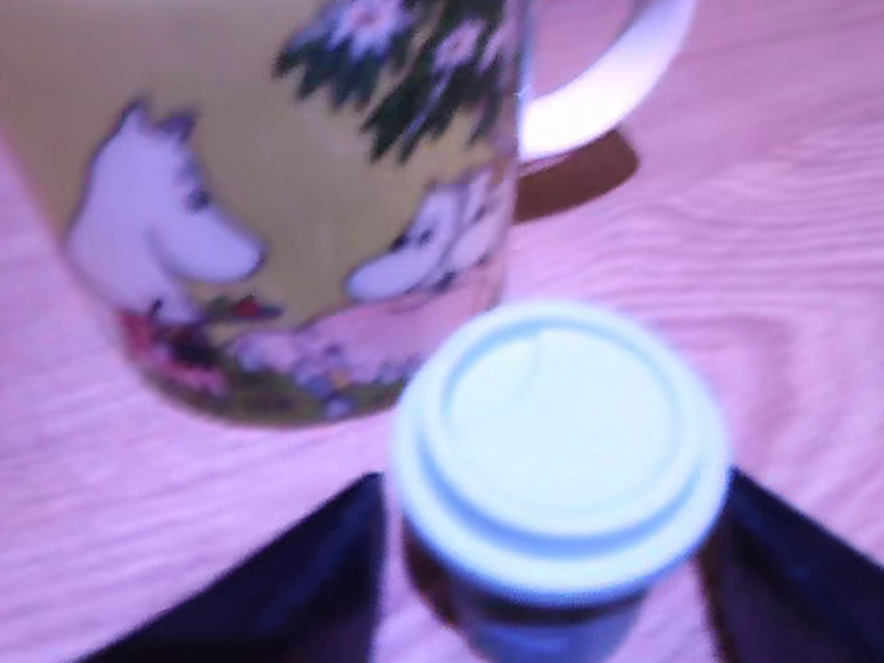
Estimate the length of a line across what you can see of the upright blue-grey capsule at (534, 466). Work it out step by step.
Actual size ≈ 3.3 cm
Opposite edges: (421, 370), (663, 577)
Size in pixels = sqrt((663 - 421)^2 + (577 - 370)^2) = 318 px
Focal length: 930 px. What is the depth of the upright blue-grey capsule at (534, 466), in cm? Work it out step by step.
Distance from the camera = focal length * actual size / size in pixels = 930 * 3.3 / 318 = 9.7 cm
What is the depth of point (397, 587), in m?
0.129
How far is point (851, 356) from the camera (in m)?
0.160
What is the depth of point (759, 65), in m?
0.227
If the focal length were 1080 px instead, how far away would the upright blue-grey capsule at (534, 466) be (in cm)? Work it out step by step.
Distance from the camera = focal length * actual size / size in pixels = 1080 * 3.3 / 318 = 11.2 cm
